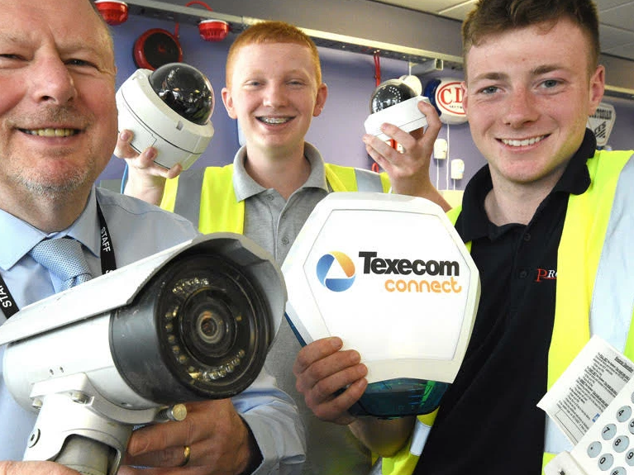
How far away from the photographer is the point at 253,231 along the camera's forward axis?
1.90 metres

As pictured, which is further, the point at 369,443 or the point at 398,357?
the point at 369,443

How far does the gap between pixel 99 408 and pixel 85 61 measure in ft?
2.25

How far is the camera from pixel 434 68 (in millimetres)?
4860

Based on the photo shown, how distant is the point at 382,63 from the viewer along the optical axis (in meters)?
4.88

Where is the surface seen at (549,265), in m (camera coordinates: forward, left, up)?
(1.39, -0.54, -0.07)

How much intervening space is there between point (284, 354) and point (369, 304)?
651mm

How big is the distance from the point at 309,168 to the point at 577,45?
946 millimetres

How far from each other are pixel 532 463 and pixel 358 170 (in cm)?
131

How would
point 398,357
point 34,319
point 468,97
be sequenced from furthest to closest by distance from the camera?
point 468,97
point 398,357
point 34,319

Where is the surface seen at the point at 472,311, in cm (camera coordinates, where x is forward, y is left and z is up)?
(117, -31, -15)

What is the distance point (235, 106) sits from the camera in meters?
2.07

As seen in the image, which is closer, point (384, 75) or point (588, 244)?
point (588, 244)

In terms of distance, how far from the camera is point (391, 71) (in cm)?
496

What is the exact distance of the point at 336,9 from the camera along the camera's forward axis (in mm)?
4635

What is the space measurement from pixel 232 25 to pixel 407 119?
2.41 metres

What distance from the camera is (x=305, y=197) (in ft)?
6.43

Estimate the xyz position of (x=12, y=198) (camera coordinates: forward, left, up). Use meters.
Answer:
(1.07, 0.56, 0.07)

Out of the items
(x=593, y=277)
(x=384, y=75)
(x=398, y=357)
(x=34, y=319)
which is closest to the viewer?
(x=34, y=319)

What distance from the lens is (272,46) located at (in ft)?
6.59

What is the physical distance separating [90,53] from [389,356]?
2.62 ft

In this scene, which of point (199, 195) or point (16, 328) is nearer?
point (16, 328)

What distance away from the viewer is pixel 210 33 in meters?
3.71
